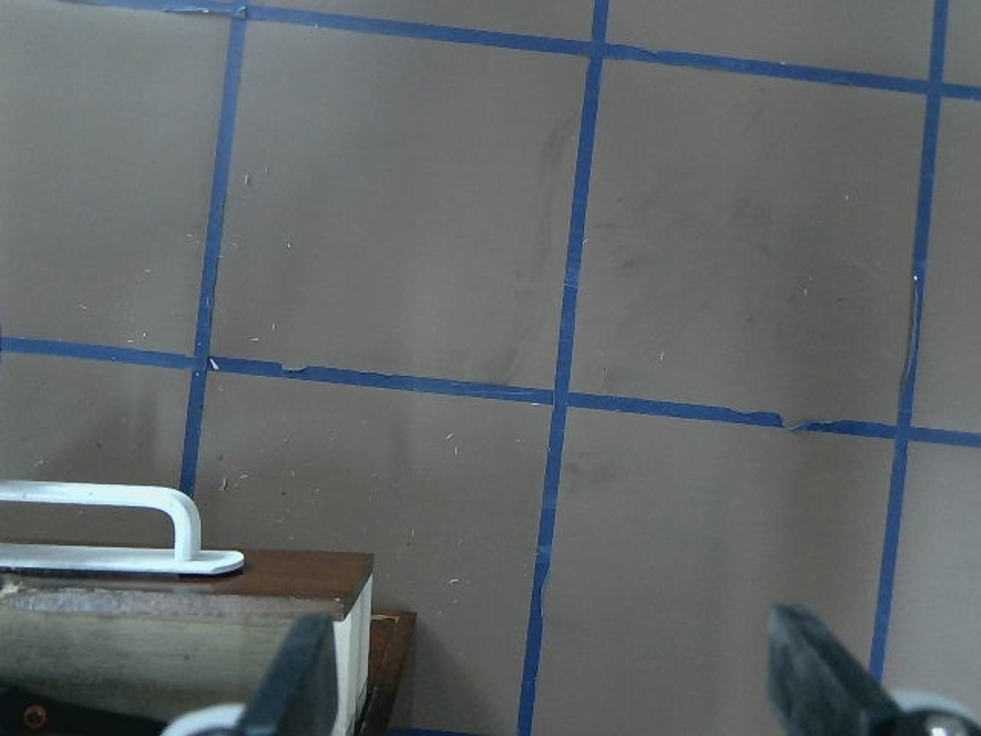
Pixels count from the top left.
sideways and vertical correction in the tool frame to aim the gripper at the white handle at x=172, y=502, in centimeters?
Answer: 17.4 centimeters left, 2.8 centimeters down
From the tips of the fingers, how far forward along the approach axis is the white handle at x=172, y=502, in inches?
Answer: 7.5 inches
